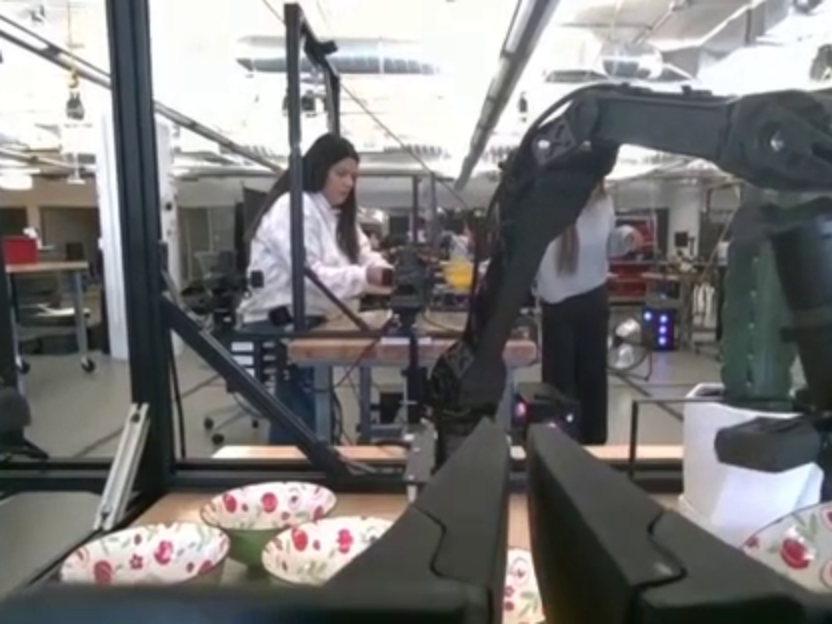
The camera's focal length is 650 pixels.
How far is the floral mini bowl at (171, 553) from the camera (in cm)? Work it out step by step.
Physical span ≈ 11.9 cm
Opposite edges: (73, 553), (227, 553)
Span in the image = 227 - 73 = 154 px
Depth = focal length · physical span / span in the image = 650 · 11.9 / 154 = 50.2 cm
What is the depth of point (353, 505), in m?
0.719
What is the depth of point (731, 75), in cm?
398.0
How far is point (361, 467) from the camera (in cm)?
76.5
